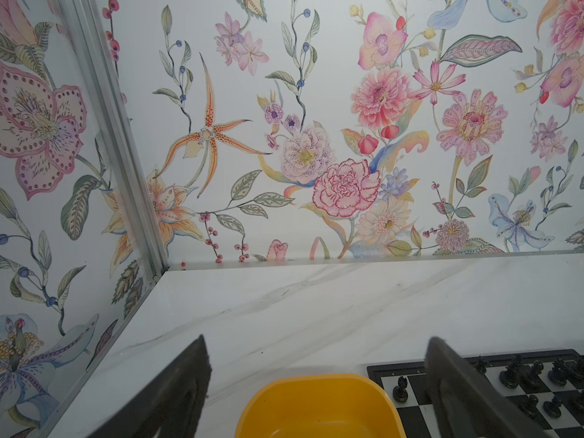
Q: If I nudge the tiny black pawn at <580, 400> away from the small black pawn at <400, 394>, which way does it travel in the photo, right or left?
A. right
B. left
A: A
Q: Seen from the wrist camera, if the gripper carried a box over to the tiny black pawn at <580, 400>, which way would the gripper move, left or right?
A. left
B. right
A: B
